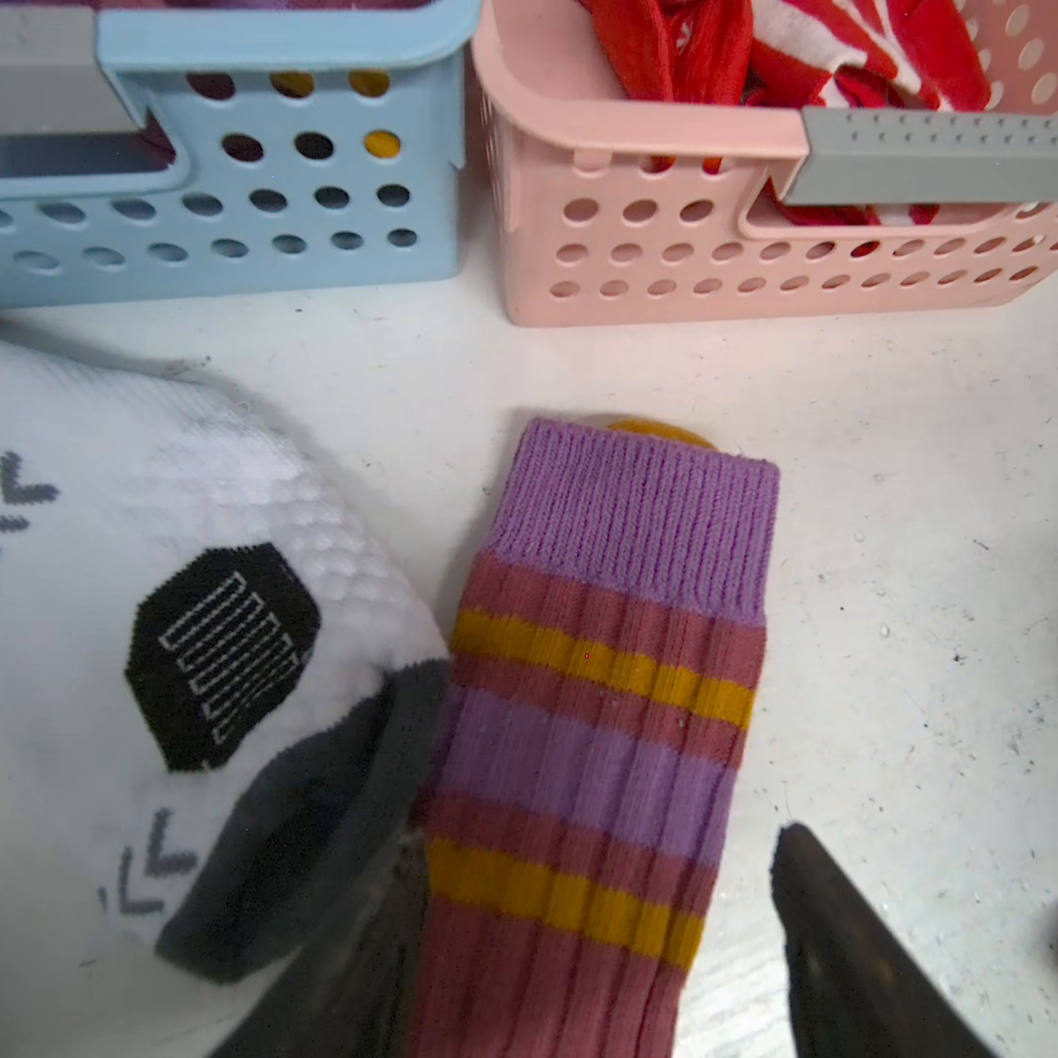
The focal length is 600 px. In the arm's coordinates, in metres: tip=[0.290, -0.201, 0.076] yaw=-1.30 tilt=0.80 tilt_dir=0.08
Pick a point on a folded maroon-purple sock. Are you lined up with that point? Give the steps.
Folded maroon-purple sock: pixel (602, 732)
Where the gripper would land, going straight down: (555, 811)
Gap right in the picture ≈ 0.013 m
Gap up in the picture ≈ 0.016 m
Picture right, in the arm's axes = (cos(yaw), sin(yaw)) = (cos(-1.30), sin(-1.30)) = (0.267, -0.964)
Picture up, in the arm's axes = (-sin(yaw), cos(yaw)) = (0.964, 0.267)
Move = gap right * picture right + gap up * picture up = 0.013 * (0.267, -0.964) + 0.016 * (0.964, 0.267) = (0.019, -0.008) m
Goal = tip + move = (0.290, -0.201) + (0.019, -0.008) = (0.309, -0.209) m
Distance to move = sqrt(0.019^2 + (-0.008)^2) = 0.021 m
Lined up (within 0.02 m)? 0.021 >= 0.02, so no
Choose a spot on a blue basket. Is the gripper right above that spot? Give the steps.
Blue basket: pixel (300, 40)
Where the gripper would land, going straight down: (555, 811)
Gap right in the picture ≈ -0.055 m
Gap up in the picture ≈ 0.124 m
Picture right, in the arm's axes = (cos(yaw), sin(yaw)) = (cos(-1.30), sin(-1.30)) = (0.267, -0.964)
Picture up, in the arm's axes = (-sin(yaw), cos(yaw)) = (0.964, 0.267)
Move = gap right * picture right + gap up * picture up = -0.055 * (0.267, -0.964) + 0.124 * (0.964, 0.267) = (0.105, 0.086) m
Goal = tip + move = (0.290, -0.201) + (0.105, 0.086) = (0.395, -0.115) m
Distance to move = sqrt(0.105^2 + 0.086^2) = 0.136 m
Lined up (within 0.02 m)? 0.136 >= 0.02, so no
